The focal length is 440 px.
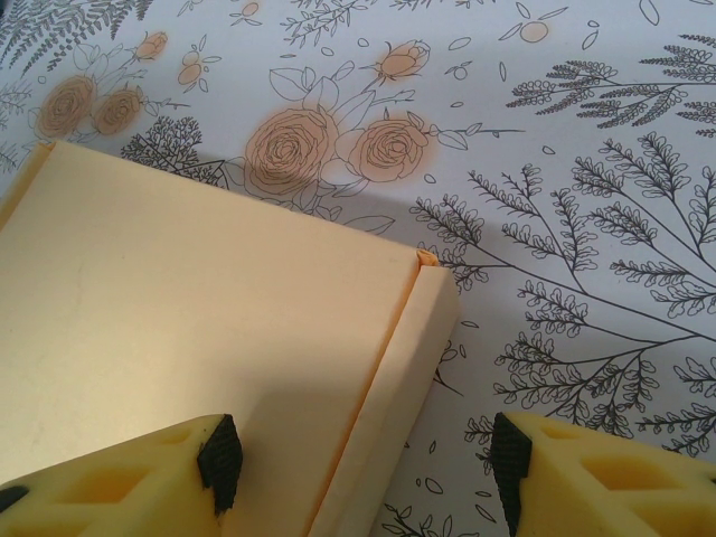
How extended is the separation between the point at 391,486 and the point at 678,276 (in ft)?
0.31

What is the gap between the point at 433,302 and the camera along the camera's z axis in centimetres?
9.6

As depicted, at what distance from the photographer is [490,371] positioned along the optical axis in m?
0.12

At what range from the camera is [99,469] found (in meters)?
0.07

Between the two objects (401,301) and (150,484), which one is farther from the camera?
(401,301)

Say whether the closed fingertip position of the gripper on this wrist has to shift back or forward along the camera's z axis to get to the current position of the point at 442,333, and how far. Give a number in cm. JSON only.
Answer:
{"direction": "forward", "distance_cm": 2.1}

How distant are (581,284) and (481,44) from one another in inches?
3.75

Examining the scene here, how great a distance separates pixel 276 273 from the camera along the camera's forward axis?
4.15 inches

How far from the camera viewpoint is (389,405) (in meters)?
0.09

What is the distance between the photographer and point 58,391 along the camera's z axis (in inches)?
4.53

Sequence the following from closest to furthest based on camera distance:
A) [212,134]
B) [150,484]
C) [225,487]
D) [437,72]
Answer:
1. [150,484]
2. [225,487]
3. [437,72]
4. [212,134]

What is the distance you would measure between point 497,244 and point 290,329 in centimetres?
6.9

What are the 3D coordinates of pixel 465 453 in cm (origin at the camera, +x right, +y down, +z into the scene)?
(2.8, 4.9, 11.6)

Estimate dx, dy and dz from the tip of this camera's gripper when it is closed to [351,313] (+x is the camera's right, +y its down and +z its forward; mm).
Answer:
(-3, -26, 4)

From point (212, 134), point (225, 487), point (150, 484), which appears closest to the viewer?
point (150, 484)

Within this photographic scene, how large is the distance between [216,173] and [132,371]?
0.311 ft

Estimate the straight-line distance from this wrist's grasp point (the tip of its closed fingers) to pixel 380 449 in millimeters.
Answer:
6

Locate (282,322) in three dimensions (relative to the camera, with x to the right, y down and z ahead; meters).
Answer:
(-0.018, 0.013, 0.101)

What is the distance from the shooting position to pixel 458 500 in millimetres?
113

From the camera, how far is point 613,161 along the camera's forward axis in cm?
12.9

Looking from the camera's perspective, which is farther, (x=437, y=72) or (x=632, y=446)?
(x=437, y=72)

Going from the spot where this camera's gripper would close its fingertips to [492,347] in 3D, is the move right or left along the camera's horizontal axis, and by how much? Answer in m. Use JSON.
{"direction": "right", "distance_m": 0.036}

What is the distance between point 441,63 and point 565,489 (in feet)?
0.48

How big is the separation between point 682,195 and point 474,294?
6.3cm

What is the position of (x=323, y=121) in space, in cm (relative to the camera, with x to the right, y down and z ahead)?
(-1.4, -5.7, 16.9)

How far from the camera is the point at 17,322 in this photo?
0.418ft
